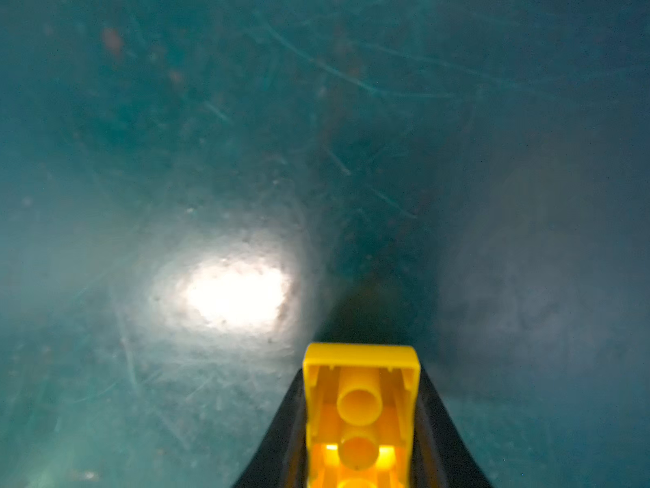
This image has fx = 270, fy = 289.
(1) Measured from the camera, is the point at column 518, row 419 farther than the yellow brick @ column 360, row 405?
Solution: Yes
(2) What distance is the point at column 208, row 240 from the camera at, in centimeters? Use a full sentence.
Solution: The z-distance from the camera to the point at column 208, row 240 is 9.7 cm.
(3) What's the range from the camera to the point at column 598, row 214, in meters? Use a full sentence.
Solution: Relative to the camera, the point at column 598, row 214 sits at a depth of 0.082 m.
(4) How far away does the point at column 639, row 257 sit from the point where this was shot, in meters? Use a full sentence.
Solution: From the viewpoint of this photo, the point at column 639, row 257 is 0.084 m away.
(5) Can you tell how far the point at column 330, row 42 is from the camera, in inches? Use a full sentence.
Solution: The point at column 330, row 42 lies at roughly 3.1 in from the camera.
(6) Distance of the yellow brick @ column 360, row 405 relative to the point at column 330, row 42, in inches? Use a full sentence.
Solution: A straight line from the point at column 330, row 42 to the yellow brick @ column 360, row 405 would be 3.8 in long.
